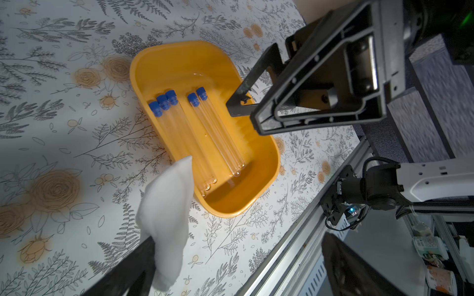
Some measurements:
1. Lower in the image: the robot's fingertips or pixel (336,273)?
pixel (336,273)
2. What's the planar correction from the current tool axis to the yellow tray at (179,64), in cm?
9.7 cm left and 7.8 cm up
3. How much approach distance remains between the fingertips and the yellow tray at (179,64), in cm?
23.9 cm
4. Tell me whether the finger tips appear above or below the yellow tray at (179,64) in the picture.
below
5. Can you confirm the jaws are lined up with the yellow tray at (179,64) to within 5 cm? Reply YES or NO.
NO
